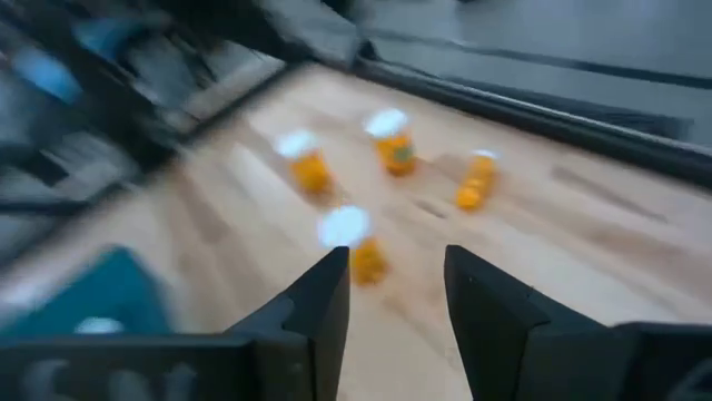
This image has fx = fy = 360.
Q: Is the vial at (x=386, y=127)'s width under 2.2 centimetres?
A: No.
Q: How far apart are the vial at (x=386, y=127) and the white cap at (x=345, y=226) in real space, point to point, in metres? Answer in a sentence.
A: Measured in 3D, the distance from the vial at (x=386, y=127) to the white cap at (x=345, y=226) is 0.139 metres.
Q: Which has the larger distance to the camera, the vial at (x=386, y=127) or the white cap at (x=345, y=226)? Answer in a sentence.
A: Of the vial at (x=386, y=127) and the white cap at (x=345, y=226), the more distant from the viewpoint is the vial.
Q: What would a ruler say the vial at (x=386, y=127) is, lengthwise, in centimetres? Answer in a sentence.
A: Based on the photo, the length of the vial at (x=386, y=127) is estimated at 7.8 centimetres.
